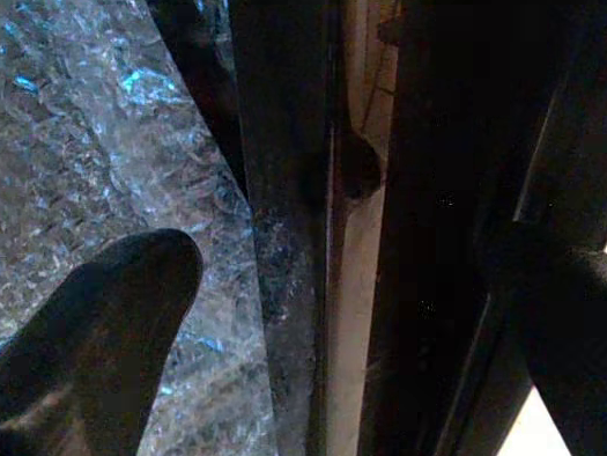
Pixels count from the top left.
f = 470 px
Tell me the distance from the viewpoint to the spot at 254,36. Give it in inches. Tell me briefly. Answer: Close to 3.3 in.
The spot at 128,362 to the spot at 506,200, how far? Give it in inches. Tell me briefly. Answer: I get 3.0 in.
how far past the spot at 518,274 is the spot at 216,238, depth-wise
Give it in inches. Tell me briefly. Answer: Approximately 1.4 in.
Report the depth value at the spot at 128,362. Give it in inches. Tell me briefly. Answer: Depth: 2.8 in.
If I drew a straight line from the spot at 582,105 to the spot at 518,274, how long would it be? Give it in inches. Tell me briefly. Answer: It comes to 1.3 in.
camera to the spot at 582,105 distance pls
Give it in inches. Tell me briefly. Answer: 3.2 in.
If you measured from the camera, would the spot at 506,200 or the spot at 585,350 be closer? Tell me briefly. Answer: The spot at 585,350 is nearer.
